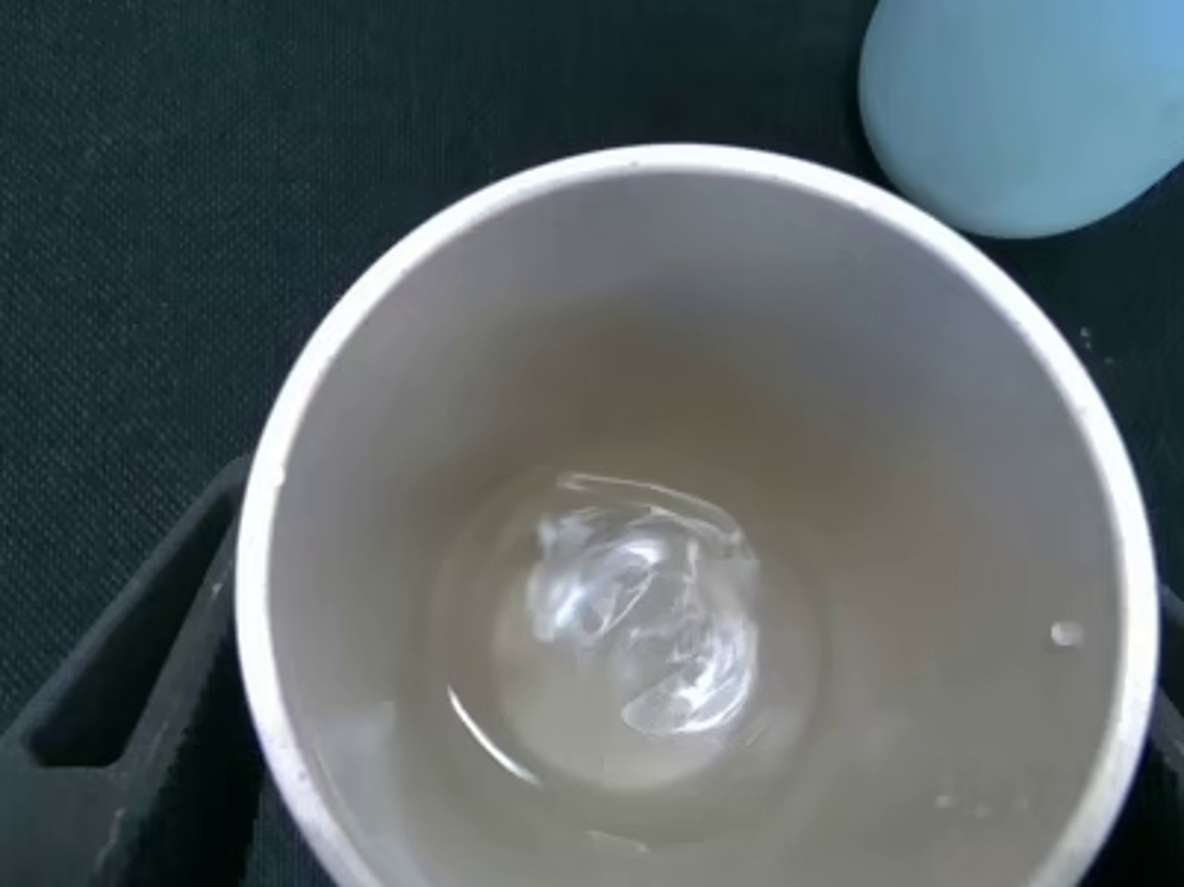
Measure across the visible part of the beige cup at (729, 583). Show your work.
True size ≈ 7.6 cm
Endpoints: (237, 583), (1156, 583)
Apparent size = 1156 - 237 = 919 px
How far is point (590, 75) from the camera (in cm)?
20.5
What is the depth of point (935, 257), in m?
0.086
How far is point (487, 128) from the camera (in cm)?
20.1
